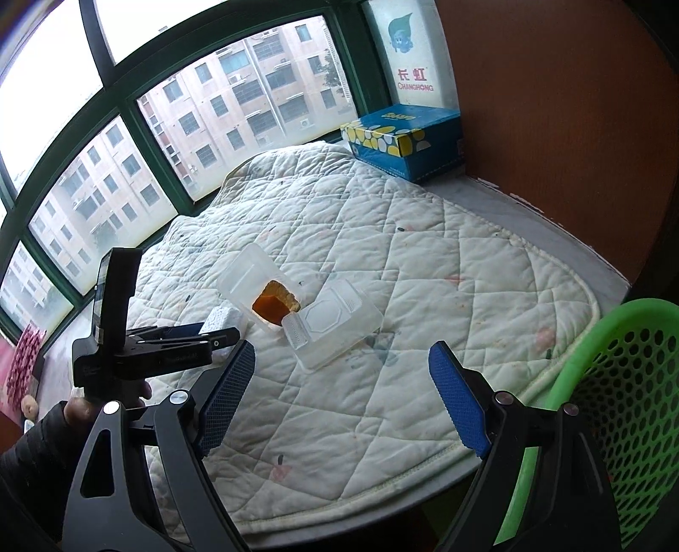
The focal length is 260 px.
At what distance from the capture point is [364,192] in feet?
1.32

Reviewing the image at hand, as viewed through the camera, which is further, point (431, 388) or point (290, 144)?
point (290, 144)

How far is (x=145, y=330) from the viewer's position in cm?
22.9

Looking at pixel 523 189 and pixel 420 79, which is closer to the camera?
pixel 523 189

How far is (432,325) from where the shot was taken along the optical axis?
0.21m

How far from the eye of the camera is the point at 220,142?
0.61 metres

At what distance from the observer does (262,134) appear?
642 mm

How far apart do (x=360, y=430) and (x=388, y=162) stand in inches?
15.20

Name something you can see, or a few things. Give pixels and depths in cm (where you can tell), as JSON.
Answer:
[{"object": "clamshell box", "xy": [335, 322], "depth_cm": 22.2}, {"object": "foam block", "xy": [223, 319], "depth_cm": 26.7}, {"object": "green perforated basket", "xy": [615, 403]}, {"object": "orange food scrap", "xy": [271, 304], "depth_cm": 25.0}, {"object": "blue tissue box", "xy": [403, 140], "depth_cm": 33.2}]

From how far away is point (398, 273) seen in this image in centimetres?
26.7

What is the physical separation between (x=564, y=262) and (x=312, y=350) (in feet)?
0.90

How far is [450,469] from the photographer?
0.13m

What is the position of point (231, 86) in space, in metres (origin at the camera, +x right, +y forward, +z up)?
(-0.295, 0.519, 0.500)

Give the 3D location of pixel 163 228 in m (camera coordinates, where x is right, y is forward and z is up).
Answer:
(-0.545, 0.654, 0.139)

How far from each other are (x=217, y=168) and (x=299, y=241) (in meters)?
0.48

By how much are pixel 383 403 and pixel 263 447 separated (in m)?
0.11

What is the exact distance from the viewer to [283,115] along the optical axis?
2.075 ft

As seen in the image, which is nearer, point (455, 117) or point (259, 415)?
point (259, 415)
